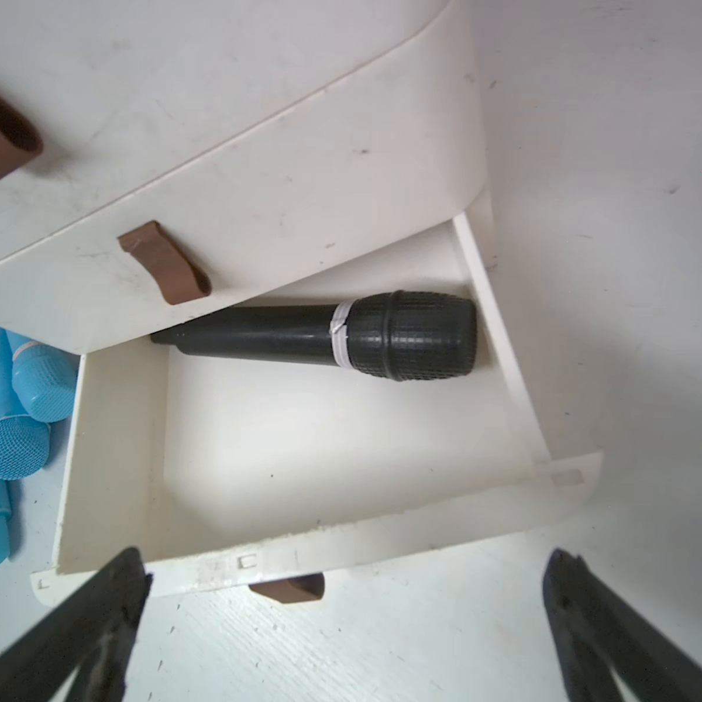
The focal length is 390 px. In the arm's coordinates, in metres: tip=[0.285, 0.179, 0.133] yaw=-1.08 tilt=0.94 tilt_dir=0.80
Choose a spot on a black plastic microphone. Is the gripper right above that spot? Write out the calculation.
Black plastic microphone: pixel (320, 340)
Where the gripper would land: (398, 561)
Gap right in the image ≈ -0.046 m
Gap up in the image ≈ 0.099 m
Image right, in the arm's axes = (cos(yaw), sin(yaw)) = (cos(-1.08), sin(-1.08)) = (0.471, -0.882)
Image up, in the arm's axes = (-sin(yaw), cos(yaw)) = (0.882, 0.471)
Move = gap right × image right + gap up × image up = -0.046 × (0.471, -0.882) + 0.099 × (0.882, 0.471) = (0.066, 0.087) m
Target = tip + move = (0.285, 0.179) + (0.066, 0.087) = (0.351, 0.266) m
Length of the move = √(0.066² + 0.087²) = 0.109 m
Lined up (within 0.02 m)? 0.109 ≥ 0.02, so no
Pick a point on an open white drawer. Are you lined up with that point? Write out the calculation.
Open white drawer: pixel (112, 461)
Where the gripper would land: (398, 561)
Gap right in the image ≈ -0.185 m
Gap up in the image ≈ 0.044 m
Image right, in the arm's axes = (cos(yaw), sin(yaw)) = (cos(-1.08), sin(-1.08)) = (0.471, -0.882)
Image up, in the arm's axes = (-sin(yaw), cos(yaw)) = (0.882, 0.471)
Move = gap right × image right + gap up × image up = -0.185 × (0.471, -0.882) + 0.044 × (0.882, 0.471) = (-0.048, 0.184) m
Target = tip + move = (0.285, 0.179) + (-0.048, 0.184) = (0.237, 0.363) m
Length of the move = √((-0.048)² + 0.184²) = 0.190 m
Lined up (within 0.02 m)? 0.190 ≥ 0.02, so no
